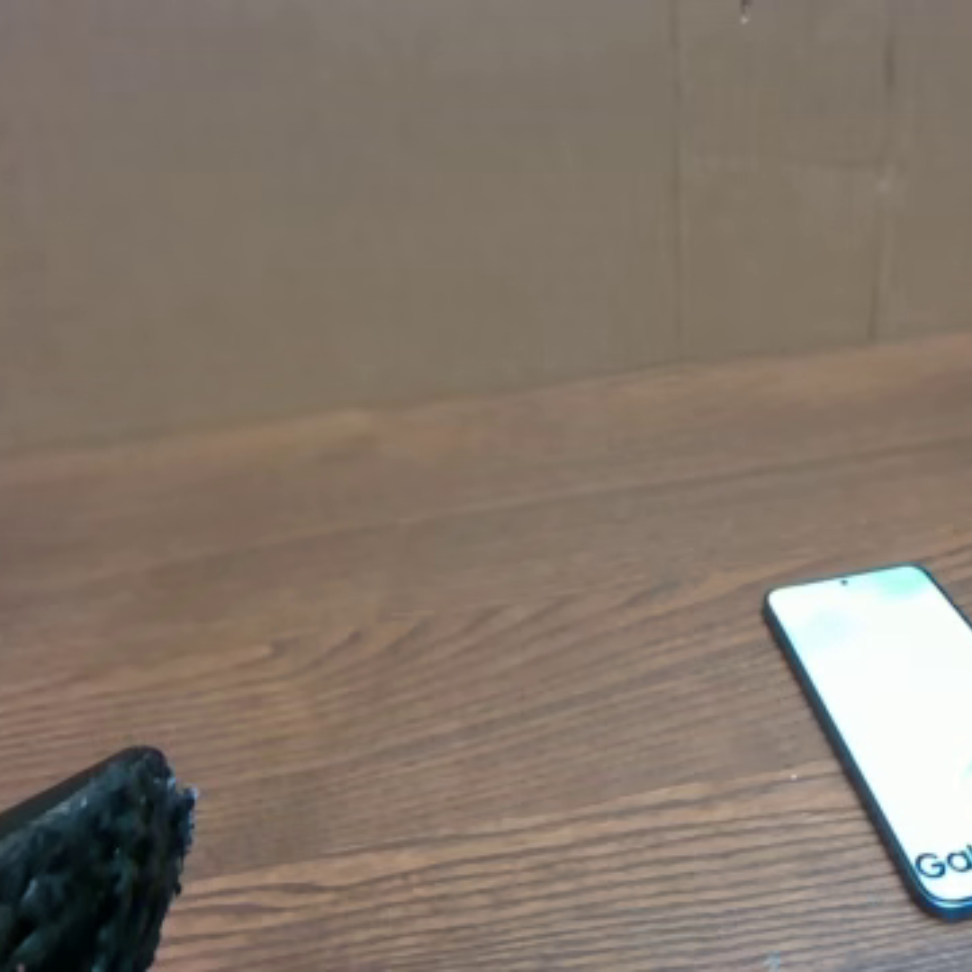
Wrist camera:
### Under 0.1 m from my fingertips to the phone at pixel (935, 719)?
no

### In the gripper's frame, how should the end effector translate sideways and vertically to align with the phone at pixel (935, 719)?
right by 0.119 m, down by 0.144 m

